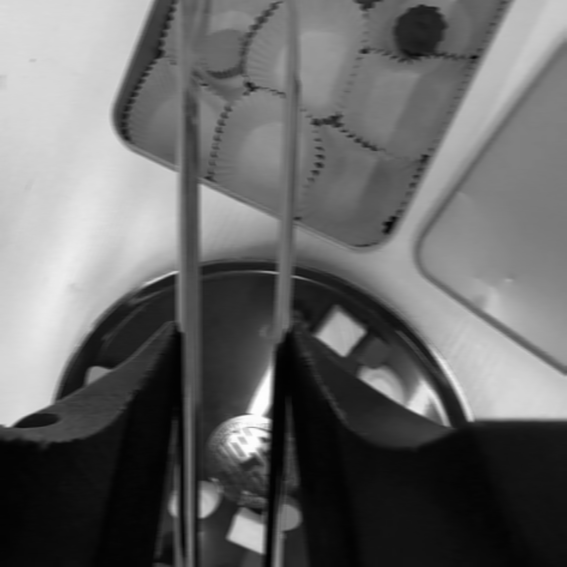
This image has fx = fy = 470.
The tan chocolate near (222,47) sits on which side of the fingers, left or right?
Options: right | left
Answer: left
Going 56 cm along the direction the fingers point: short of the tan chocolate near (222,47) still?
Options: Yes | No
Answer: No
